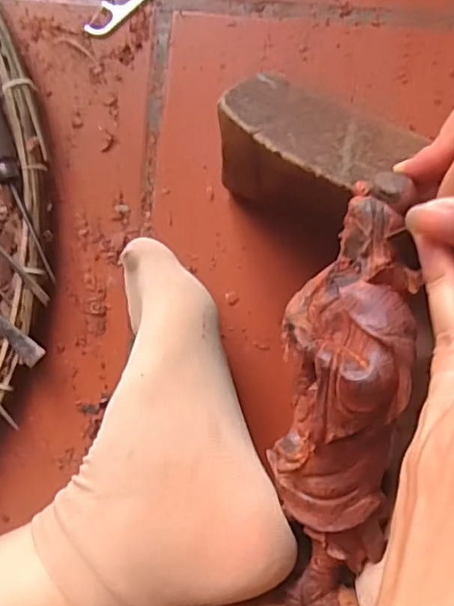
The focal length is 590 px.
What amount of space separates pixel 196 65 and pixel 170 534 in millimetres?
298

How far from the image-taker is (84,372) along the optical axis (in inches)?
15.85

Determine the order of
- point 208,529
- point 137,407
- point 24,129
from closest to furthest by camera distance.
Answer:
point 208,529, point 137,407, point 24,129

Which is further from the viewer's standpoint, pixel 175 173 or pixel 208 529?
pixel 175 173

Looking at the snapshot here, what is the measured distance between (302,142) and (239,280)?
0.462 feet

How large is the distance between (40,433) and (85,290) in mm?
104

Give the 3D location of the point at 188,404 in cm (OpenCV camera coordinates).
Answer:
(-2.0, 5.2, 30.1)

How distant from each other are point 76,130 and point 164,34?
87 millimetres

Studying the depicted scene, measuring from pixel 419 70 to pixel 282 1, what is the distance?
0.101m

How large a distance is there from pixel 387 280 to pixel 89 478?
0.572 ft

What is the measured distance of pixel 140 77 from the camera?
0.405 metres

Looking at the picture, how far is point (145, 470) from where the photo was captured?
0.916 feet

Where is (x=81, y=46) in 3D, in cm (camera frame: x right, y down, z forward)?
(-9.7, -17.0, 40.7)

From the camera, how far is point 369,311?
235 mm

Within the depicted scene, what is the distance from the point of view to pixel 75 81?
407mm

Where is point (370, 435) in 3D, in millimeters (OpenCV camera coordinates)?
(62, 57, 247)

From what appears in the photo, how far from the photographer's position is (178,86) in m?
0.403

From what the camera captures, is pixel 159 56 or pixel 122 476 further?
pixel 159 56

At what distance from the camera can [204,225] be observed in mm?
400

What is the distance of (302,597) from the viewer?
0.277m

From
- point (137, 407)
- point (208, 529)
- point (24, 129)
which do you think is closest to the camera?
point (208, 529)

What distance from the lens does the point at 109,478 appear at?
0.286 m

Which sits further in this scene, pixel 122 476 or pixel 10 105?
pixel 10 105
